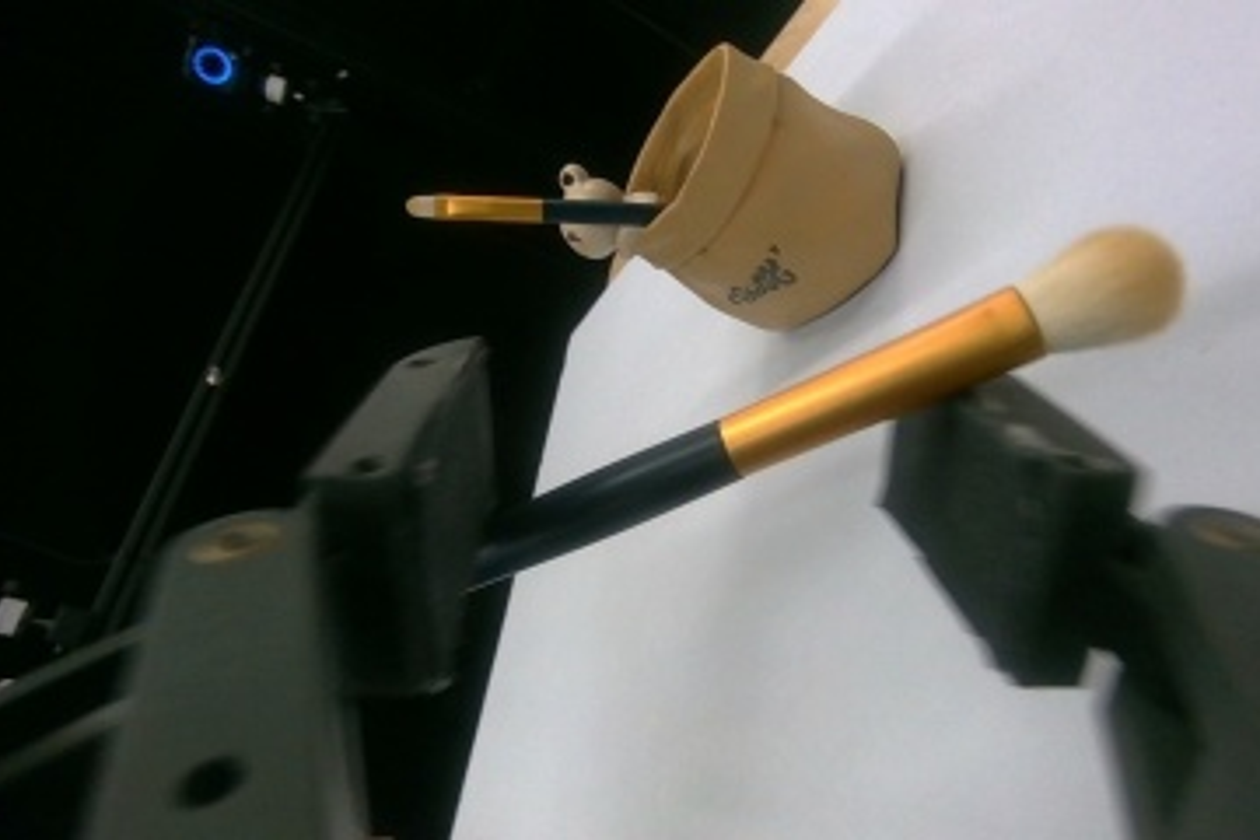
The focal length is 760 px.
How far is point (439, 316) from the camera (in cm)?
130.2
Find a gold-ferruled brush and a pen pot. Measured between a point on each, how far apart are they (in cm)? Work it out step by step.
Gold-ferruled brush: at (1104, 295), depth ~ 8.1 cm
Pen pot: at (768, 166), depth ~ 23.6 cm
Offset in the image plane ~ 6.6 cm
Depth offset = 23.6 - 8.1 = 15.5 cm
Total distance = sqrt(offset in the image plane**2 + depth offset**2) = sqrt(6.6**2 + 15.5**2) = 16.8 cm
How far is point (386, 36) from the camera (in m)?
1.306
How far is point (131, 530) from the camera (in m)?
1.004
